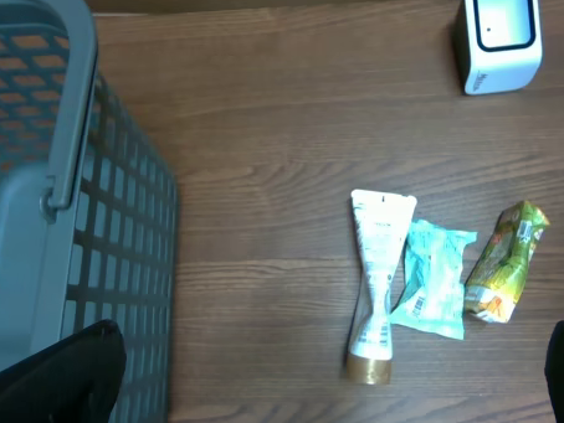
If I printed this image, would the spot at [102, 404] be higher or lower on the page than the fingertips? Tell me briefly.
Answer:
In the image, the spot at [102, 404] appears lower than the fingertips.
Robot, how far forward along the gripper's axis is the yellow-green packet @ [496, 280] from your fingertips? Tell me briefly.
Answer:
Around 10.7 inches to go.
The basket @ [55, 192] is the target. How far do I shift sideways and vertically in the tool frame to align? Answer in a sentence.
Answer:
It's 6.1 inches left and 0.9 inches down in the gripper's frame.
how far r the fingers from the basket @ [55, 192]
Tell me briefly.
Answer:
Looks like 8.1 inches.
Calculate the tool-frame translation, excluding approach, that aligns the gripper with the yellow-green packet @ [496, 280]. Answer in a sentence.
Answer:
Go 7.0 inches right and 7.5 inches down.
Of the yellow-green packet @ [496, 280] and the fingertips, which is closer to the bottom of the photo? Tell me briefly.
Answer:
The fingertips are closer to the bottom edge than the yellow-green packet @ [496, 280].
